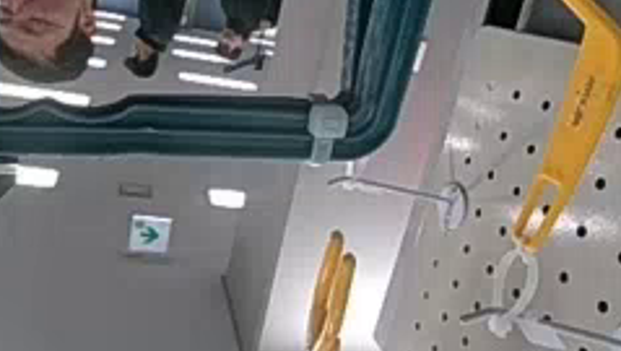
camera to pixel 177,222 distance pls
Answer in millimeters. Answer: 3404 mm
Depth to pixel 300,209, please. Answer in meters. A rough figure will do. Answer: 2.25 m
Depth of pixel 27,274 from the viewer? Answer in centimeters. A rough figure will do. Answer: 285 cm
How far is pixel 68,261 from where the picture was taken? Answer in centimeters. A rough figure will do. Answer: 305 cm
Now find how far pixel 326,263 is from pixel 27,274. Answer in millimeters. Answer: 2875 mm
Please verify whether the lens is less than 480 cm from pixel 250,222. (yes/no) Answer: yes
